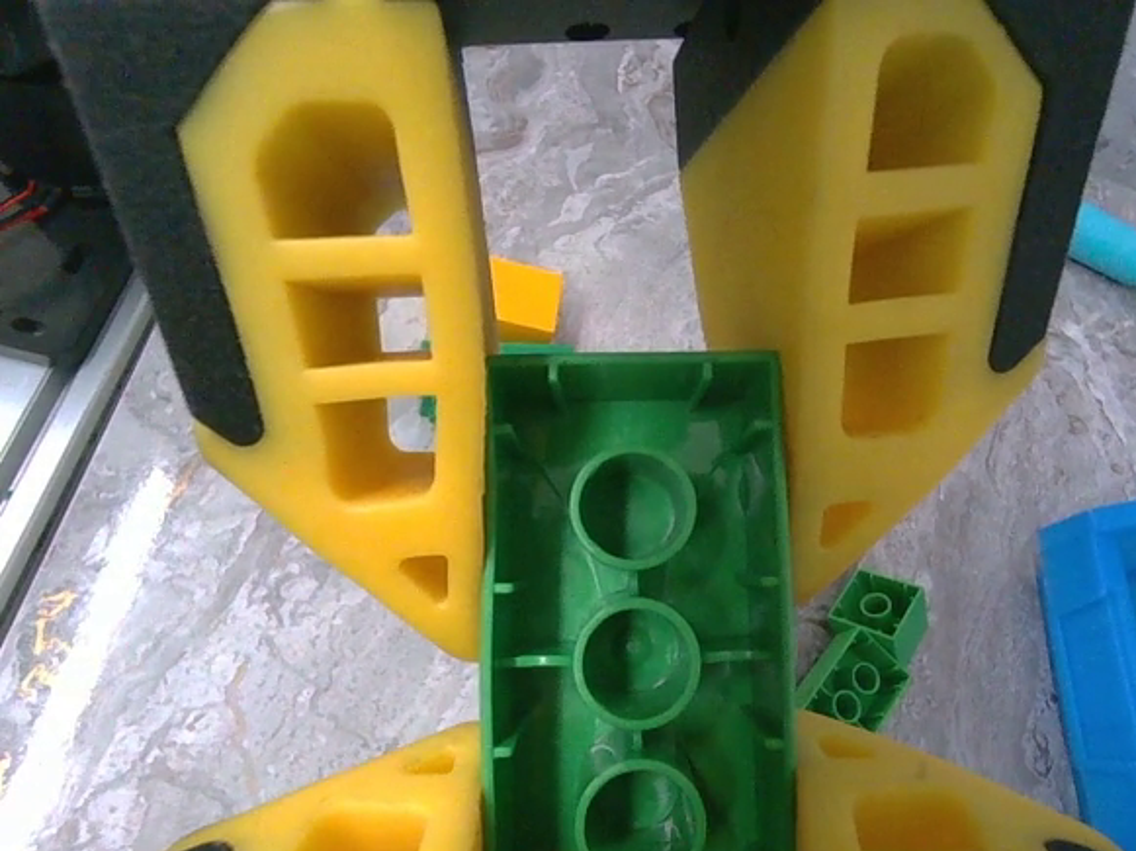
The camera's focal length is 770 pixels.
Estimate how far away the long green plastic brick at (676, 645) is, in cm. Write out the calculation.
Real span ≈ 3.1 cm
Edges: (483, 649), (792, 644)
Apparent span = √((792 - 483)² + (649 - 644)²) = 309 px
Depth = focal length · real span / apparent span = 770 · 3.1 / 309 = 7.7 cm
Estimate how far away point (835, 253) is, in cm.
6.8
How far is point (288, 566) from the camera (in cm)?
29.0
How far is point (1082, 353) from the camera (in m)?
0.484
